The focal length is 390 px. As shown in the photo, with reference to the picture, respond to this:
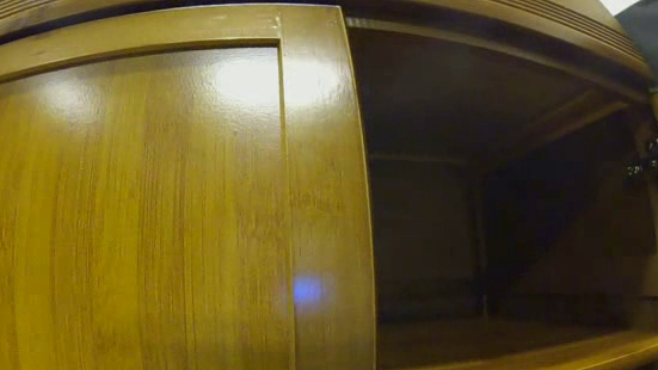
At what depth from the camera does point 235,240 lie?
13.5cm

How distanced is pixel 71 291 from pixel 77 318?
0.039 ft

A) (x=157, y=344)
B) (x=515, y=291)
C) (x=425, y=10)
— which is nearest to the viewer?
(x=157, y=344)

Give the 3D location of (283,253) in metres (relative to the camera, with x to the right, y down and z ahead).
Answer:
(-0.017, 0.028, 0.137)

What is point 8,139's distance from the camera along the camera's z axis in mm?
129

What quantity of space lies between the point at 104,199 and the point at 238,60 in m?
0.09

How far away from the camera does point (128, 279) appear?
12.1 centimetres

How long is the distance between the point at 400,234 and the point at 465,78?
32.6 centimetres

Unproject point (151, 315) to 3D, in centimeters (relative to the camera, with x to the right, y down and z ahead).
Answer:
(-6.4, 5.2, 11.9)

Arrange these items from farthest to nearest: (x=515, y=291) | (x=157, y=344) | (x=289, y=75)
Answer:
(x=515, y=291) → (x=289, y=75) → (x=157, y=344)

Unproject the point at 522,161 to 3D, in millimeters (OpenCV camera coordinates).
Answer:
(247, -46, 448)

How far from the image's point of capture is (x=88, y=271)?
0.12m

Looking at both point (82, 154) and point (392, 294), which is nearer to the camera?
point (82, 154)

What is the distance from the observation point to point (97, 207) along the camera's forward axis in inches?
5.03

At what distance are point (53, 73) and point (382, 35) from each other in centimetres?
17.4

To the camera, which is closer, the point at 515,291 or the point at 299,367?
the point at 299,367

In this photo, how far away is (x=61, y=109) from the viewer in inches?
5.44

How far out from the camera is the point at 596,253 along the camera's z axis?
30.8 centimetres

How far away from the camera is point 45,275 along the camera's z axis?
115 millimetres

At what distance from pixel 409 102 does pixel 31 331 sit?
30.7 centimetres

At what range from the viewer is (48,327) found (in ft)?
0.35

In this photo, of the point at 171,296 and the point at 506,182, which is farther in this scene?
the point at 506,182

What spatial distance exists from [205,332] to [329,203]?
7.1 cm
